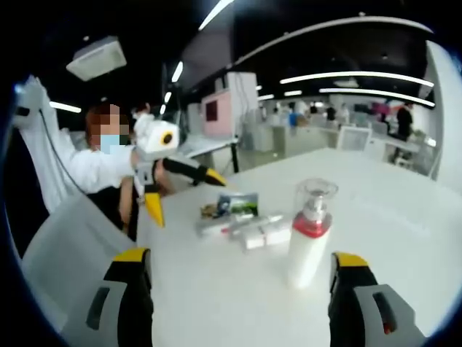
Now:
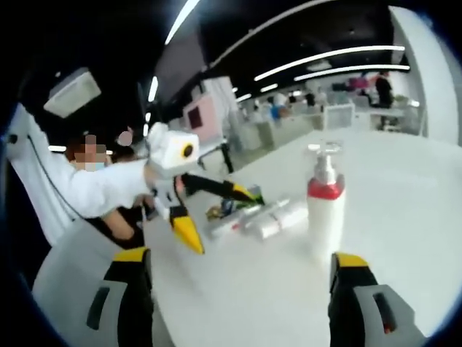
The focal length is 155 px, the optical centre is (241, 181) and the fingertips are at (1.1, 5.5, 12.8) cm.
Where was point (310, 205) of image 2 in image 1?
[292, 237]
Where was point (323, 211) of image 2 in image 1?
[303, 246]
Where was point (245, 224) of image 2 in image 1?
[234, 231]
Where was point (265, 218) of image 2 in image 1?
[253, 229]
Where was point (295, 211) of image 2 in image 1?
[284, 229]
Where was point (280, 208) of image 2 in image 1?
[271, 223]
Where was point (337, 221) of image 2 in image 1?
[315, 258]
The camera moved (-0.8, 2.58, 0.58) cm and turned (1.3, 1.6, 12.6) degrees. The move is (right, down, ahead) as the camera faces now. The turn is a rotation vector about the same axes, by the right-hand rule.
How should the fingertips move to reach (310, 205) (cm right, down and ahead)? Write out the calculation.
In image 1: (292, 237)
Lens distortion: too large to triangulate
Depth by eye ≈ 15.5 cm
Right of the camera ≈ 7.4 cm
Down from the camera ≈ 2.6 cm
Offset = (right, down, depth) − fingertips = (7.4, 2.6, 15.5) − (1.1, 5.5, 12.8) = (6.3, -2.9, 2.7) cm
Between the fingers? no
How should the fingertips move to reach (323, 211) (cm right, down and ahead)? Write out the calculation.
In image 1: (303, 246)
Lens distortion: too large to triangulate
Depth by eye ≈ 14.3 cm
Right of the camera ≈ 8.5 cm
Down from the camera ≈ 3.1 cm
Offset = (right, down, depth) − fingertips = (8.5, 3.1, 14.3) − (1.1, 5.5, 12.8) = (7.4, -2.4, 1.5) cm
Between the fingers? no
